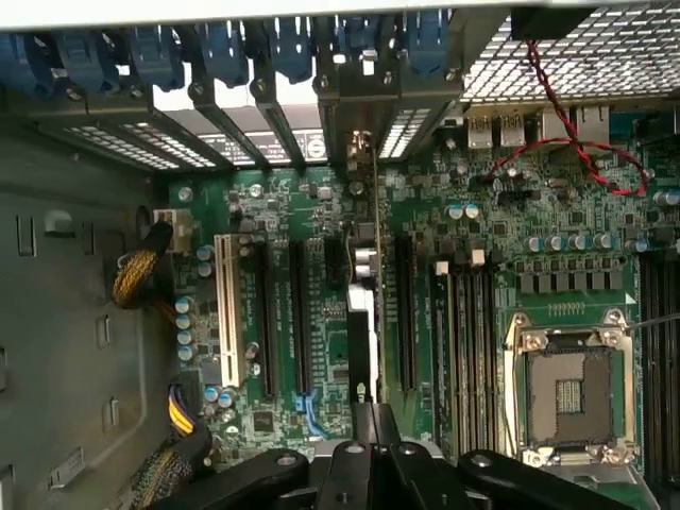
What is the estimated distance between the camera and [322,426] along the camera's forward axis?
9.75 inches

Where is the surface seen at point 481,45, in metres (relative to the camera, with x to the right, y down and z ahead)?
(0.049, -0.073, 0.142)

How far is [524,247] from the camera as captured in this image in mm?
242

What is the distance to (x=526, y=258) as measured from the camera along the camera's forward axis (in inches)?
9.61

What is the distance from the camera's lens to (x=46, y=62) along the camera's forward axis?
127 millimetres

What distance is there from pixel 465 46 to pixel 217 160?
0.450 feet

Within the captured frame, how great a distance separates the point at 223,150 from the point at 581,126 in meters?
0.181

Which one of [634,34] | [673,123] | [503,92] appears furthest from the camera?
[673,123]

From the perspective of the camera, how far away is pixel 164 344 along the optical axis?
0.239 metres

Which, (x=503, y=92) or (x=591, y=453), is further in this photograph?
(x=591, y=453)

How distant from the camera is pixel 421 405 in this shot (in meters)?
0.246

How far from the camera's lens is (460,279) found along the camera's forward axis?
0.790 feet

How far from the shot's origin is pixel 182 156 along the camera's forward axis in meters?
0.207

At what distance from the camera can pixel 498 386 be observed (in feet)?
0.803

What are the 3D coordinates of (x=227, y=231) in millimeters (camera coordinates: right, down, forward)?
(-65, -17, 245)

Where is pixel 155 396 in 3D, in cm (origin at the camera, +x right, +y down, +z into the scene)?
(-10.1, 7.6, 22.9)

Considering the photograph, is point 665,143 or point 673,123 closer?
point 673,123

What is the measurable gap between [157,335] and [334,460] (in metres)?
0.172

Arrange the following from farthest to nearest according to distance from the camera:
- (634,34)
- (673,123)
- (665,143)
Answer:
(665,143), (673,123), (634,34)

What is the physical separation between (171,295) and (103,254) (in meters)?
0.061

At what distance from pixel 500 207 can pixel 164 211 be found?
0.189 m

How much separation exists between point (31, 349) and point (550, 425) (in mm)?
262

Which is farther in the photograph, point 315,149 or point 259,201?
point 259,201
